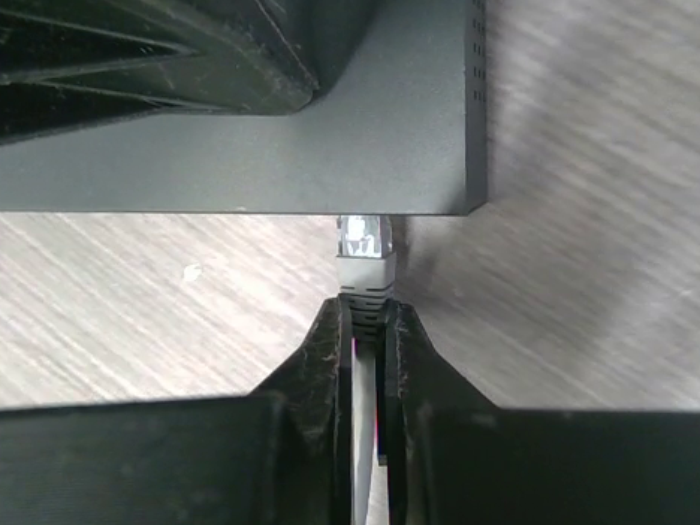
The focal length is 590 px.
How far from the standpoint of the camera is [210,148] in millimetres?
142

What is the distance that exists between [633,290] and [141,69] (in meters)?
0.114

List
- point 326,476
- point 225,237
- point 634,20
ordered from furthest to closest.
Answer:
point 225,237, point 634,20, point 326,476

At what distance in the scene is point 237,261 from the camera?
0.576 feet

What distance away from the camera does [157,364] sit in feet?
0.642

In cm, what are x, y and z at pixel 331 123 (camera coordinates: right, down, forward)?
(-0.4, -3.1, 12.9)

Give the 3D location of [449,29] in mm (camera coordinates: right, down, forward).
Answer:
(20, -47, 116)

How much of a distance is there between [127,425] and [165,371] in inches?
6.65

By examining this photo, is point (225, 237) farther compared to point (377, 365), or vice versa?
point (225, 237)

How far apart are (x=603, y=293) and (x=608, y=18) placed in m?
0.063

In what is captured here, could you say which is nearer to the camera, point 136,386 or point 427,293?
point 427,293

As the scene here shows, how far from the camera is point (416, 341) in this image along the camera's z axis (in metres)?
0.112

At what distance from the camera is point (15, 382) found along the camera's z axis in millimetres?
224

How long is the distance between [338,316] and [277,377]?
0.119 feet

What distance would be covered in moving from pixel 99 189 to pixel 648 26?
0.139 m

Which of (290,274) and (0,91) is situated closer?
(0,91)

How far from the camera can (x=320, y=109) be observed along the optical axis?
130mm

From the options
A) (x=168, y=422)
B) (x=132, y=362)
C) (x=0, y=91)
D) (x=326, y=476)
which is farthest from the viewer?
(x=132, y=362)

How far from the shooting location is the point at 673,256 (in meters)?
0.129

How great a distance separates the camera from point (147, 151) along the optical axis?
0.148 meters

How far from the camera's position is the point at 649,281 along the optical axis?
13.2cm

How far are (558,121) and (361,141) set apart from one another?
0.047 metres

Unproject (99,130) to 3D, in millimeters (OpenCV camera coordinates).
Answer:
(-64, -34, 152)
